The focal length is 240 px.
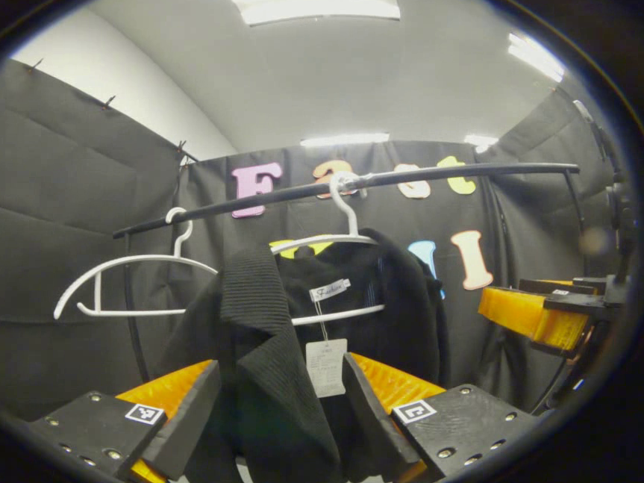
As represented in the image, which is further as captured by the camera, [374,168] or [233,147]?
[233,147]

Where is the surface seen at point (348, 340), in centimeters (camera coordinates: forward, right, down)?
(27.4, 3.8, 13.9)

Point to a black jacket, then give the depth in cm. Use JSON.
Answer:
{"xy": [280, 356], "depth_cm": 14.8}

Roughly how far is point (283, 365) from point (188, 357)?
87 millimetres

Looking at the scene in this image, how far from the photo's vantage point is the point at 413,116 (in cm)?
227.6

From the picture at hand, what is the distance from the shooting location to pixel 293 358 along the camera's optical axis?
0.516ft

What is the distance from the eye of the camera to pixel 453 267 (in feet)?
3.034

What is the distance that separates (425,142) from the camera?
3.873 feet

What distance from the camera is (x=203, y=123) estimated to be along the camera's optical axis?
77.02 inches

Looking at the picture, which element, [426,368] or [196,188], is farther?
[196,188]

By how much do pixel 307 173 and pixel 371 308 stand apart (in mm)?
1054

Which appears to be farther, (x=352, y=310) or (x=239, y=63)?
(x=239, y=63)

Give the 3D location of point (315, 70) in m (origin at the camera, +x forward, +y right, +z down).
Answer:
(1.731, 0.035, -1.840)

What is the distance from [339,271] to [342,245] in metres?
0.039

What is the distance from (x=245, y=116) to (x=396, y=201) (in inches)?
84.85

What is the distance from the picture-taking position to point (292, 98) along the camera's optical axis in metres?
2.083

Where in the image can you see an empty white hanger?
[130, 285]

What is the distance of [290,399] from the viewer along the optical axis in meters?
0.130

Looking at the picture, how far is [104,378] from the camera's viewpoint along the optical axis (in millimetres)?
447

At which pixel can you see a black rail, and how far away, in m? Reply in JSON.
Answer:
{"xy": [436, 175], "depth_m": 0.299}
